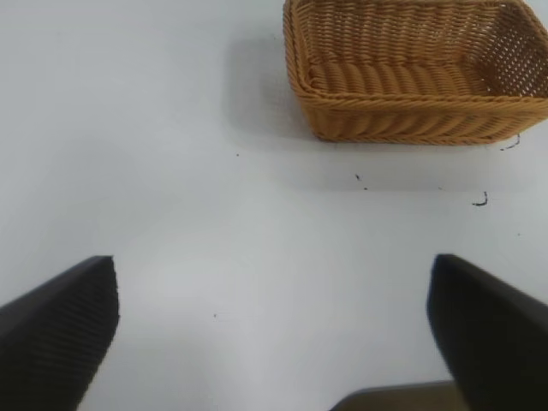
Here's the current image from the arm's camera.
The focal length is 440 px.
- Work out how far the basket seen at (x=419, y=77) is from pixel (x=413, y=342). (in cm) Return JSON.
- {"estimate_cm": 29.3}
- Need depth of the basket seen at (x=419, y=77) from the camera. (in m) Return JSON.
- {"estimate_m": 0.486}
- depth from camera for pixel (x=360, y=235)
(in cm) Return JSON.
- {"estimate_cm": 37.2}
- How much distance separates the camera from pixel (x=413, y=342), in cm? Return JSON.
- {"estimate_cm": 32.2}
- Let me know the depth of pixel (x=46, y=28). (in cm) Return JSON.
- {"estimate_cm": 51.2}
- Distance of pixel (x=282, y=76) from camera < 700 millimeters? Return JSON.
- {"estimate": true}
